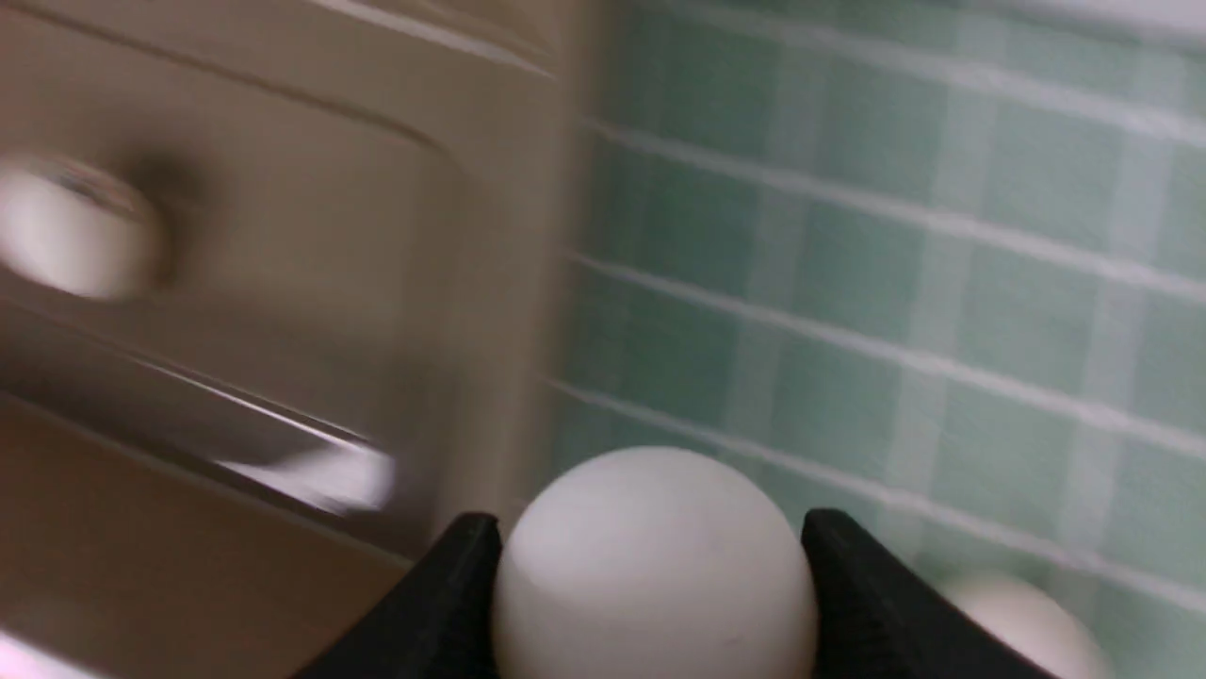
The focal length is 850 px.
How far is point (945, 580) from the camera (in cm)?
23.9
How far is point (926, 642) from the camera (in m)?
0.081
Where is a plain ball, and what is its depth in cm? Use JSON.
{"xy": [1011, 609], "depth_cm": 23.7}
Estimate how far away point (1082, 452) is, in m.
0.233
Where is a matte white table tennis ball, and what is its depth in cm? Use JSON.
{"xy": [655, 583], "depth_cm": 9.5}
